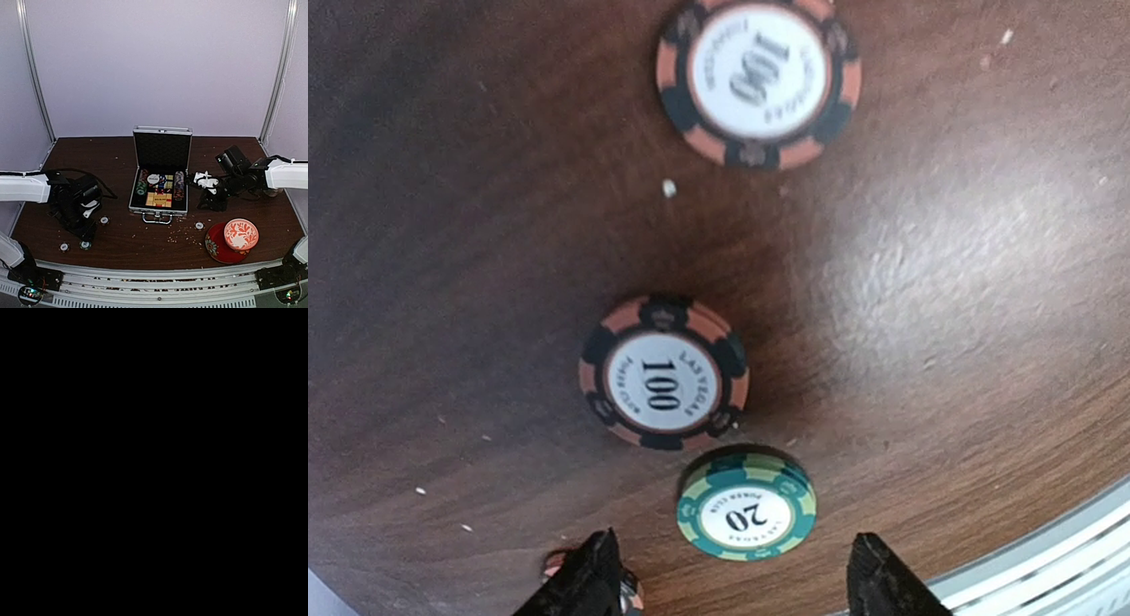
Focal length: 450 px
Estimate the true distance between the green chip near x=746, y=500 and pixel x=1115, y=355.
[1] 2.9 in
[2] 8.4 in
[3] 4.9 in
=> 3
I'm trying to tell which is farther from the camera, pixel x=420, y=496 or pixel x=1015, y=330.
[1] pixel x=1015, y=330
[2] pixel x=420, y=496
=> 2
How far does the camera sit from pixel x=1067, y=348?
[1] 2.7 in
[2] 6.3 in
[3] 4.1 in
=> 3
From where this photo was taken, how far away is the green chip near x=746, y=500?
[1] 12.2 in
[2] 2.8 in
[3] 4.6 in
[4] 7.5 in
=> 3
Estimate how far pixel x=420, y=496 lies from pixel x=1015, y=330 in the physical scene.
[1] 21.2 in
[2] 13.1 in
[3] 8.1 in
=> 3
